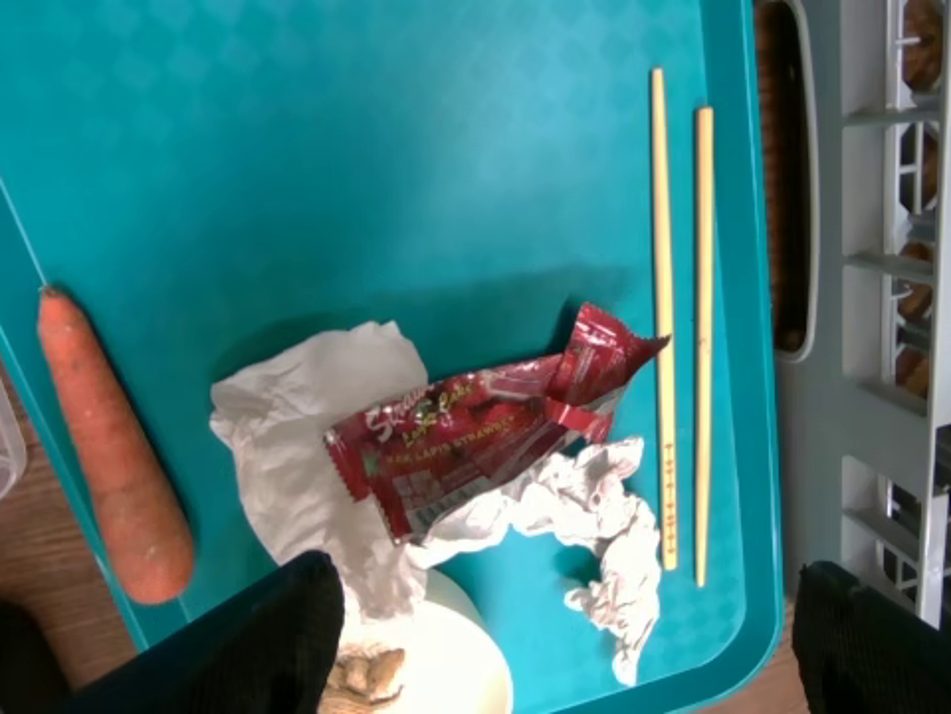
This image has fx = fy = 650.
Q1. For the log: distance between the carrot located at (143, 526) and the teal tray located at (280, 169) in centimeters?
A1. 14.8cm

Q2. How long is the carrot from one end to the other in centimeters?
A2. 12.5cm

